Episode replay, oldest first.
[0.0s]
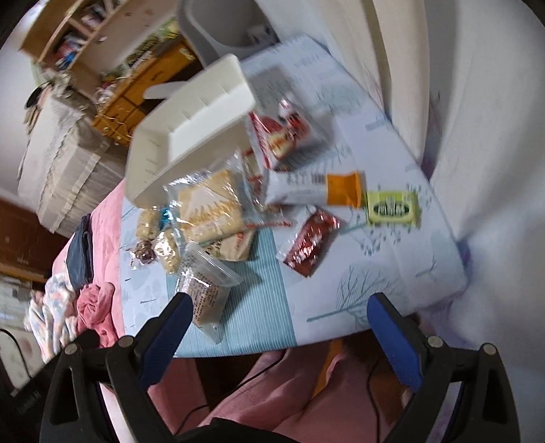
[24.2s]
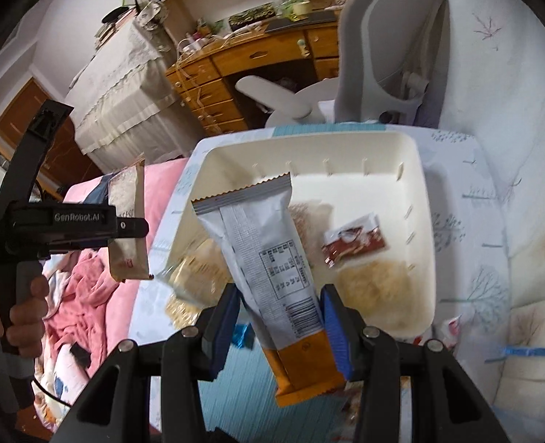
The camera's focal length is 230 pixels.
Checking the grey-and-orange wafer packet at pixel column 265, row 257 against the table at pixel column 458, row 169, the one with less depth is the grey-and-orange wafer packet.
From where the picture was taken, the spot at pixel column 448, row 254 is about 0.235 meters away.
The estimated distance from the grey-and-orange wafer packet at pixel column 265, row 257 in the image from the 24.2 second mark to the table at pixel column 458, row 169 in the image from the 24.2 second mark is 0.377 meters.
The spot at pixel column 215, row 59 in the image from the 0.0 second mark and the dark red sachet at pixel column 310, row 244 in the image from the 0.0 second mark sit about 0.633 meters from each other.
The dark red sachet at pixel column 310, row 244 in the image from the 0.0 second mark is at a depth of 0.278 meters.
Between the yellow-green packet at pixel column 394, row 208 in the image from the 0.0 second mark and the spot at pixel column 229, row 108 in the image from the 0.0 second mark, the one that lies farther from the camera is the spot at pixel column 229, row 108 in the image from the 0.0 second mark.
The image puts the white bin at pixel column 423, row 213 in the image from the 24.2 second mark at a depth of 0.204 meters.
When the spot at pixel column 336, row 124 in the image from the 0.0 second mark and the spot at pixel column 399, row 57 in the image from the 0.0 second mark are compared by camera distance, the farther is the spot at pixel column 336, row 124 in the image from the 0.0 second mark.
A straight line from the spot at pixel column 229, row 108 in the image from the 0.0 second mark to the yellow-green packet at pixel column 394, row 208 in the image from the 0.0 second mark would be 0.408 meters long.
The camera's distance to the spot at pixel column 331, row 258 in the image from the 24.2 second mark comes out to 0.281 meters.
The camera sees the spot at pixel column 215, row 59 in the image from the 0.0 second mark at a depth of 0.540 meters.
